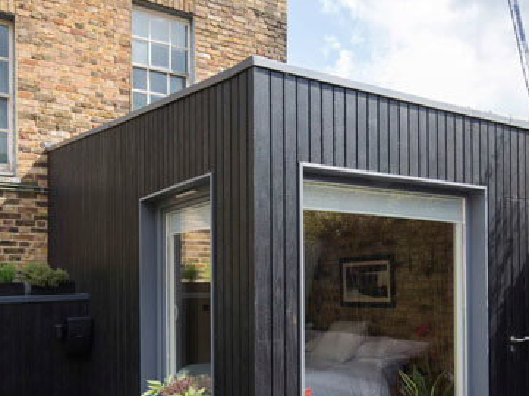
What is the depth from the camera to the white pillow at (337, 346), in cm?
377.6
